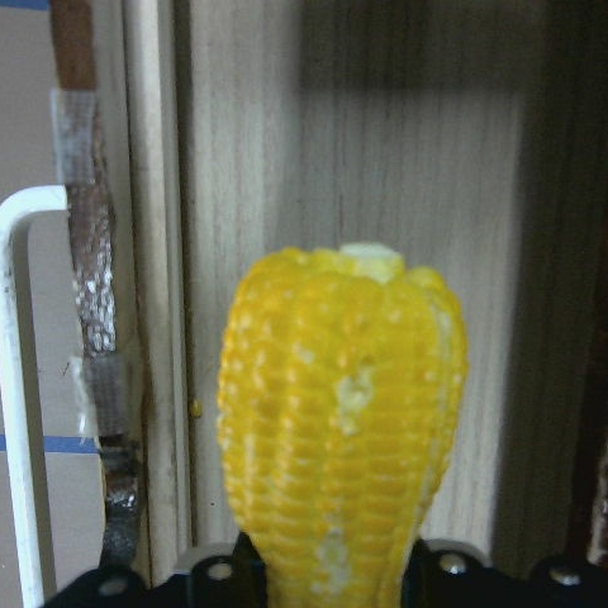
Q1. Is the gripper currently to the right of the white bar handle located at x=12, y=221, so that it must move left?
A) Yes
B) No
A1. A

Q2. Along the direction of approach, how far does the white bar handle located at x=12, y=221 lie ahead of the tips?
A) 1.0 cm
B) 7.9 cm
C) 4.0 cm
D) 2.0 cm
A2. D

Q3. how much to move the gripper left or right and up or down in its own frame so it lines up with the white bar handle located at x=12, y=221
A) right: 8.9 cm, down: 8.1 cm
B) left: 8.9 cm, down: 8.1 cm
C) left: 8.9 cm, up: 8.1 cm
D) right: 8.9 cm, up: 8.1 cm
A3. C

